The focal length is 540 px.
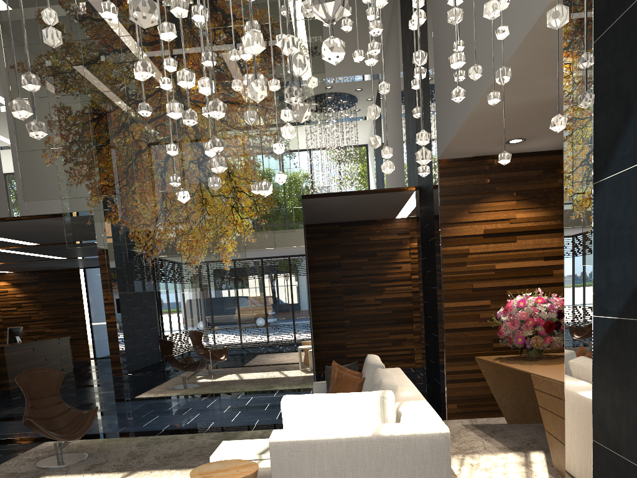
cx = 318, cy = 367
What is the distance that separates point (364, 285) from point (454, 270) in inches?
173

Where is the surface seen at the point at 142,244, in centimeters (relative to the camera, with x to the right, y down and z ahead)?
(-206, -145, 630)

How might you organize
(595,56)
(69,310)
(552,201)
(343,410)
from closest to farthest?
(595,56) → (343,410) → (552,201) → (69,310)

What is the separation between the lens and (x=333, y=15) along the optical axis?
1.88 feet

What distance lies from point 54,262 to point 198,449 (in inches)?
433

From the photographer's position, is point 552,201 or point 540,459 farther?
point 552,201

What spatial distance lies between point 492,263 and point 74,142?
491 cm

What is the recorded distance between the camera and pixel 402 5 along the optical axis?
6.69m

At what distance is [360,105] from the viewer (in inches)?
270

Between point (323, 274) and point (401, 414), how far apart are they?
6.94 meters

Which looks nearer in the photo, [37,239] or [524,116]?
[524,116]

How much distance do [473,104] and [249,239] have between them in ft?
12.2

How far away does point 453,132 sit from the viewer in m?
4.82

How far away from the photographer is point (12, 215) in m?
7.24

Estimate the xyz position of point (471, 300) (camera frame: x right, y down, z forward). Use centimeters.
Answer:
(165, -72, 579)

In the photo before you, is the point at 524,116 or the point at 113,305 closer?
the point at 524,116

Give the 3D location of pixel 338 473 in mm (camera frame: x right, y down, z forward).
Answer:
(115, 604, 3056)

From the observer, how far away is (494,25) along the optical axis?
11.4 ft

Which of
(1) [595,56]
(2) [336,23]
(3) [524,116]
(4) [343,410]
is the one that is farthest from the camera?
(2) [336,23]

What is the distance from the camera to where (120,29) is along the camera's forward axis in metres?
5.99

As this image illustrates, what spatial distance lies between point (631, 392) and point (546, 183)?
4.24 metres

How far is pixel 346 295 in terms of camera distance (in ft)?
33.1

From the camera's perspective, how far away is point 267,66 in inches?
236
